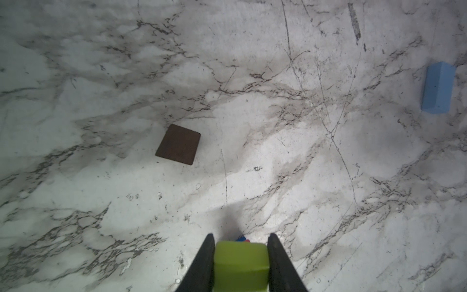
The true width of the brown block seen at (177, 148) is 0.03 meters.
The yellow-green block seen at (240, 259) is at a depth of 0.07 meters.
